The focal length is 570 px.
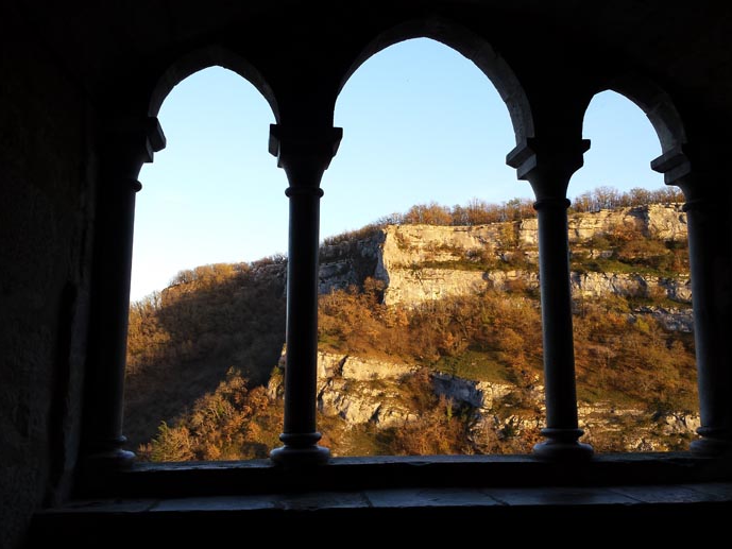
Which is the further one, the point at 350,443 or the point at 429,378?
the point at 429,378

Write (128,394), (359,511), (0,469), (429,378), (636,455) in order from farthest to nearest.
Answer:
(429,378) > (128,394) > (636,455) > (359,511) > (0,469)

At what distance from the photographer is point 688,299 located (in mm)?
19929

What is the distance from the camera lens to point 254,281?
1633cm

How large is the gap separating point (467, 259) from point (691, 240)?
61.3ft

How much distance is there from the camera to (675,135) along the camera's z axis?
3.93 metres

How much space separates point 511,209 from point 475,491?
67.3 ft

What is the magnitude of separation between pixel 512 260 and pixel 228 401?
1252cm

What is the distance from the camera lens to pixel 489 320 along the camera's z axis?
20.1m

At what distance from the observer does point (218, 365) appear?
1620 centimetres

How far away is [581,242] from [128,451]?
69.0 feet

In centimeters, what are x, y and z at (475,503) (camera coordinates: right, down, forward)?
(54, 114, 282)

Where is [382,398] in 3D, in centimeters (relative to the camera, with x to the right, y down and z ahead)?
(57, 417, 1900)

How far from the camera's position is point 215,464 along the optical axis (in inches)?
126

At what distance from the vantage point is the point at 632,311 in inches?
821

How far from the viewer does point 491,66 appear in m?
3.90

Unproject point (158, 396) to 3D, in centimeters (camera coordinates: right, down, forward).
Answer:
(-572, 337, 1570)

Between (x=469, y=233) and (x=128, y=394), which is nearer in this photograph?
(x=128, y=394)

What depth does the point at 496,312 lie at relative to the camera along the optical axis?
20334mm

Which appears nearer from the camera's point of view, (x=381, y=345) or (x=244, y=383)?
(x=244, y=383)

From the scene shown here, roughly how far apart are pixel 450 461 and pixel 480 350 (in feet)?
58.9

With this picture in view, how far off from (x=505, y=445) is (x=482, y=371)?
2.85 m

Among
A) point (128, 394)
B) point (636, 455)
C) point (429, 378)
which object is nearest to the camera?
point (636, 455)
